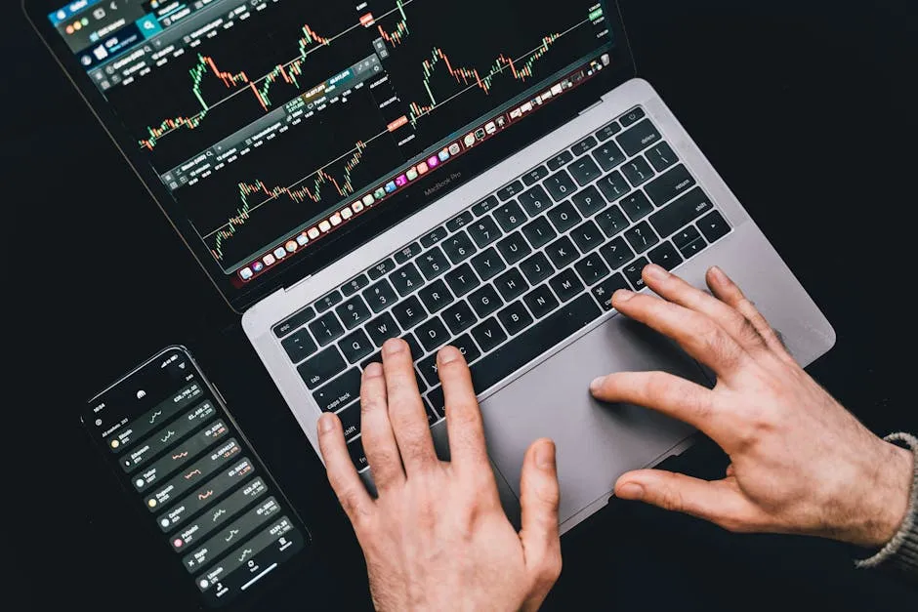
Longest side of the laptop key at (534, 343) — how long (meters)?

approximately 0.090 m

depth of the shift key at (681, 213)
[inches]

approximately 24.9 in

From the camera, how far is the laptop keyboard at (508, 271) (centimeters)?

approximately 61.8 cm

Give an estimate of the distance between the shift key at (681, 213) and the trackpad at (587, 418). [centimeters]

approximately 14.7 cm

